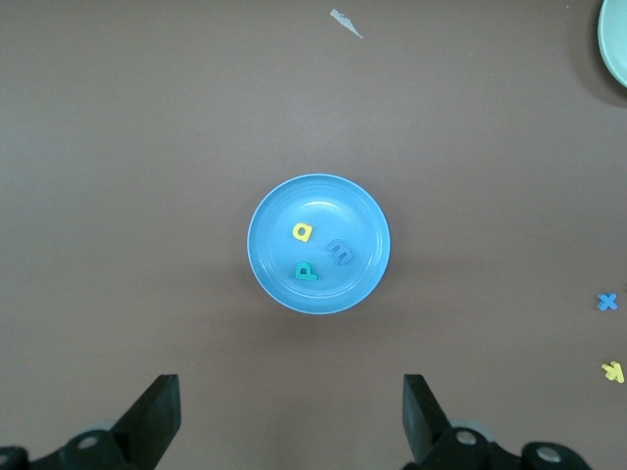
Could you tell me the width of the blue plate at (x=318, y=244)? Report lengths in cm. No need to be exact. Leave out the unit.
20
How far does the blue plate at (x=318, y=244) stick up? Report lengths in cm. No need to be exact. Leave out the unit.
2
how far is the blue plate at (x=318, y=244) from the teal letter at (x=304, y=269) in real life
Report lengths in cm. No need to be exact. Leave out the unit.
4
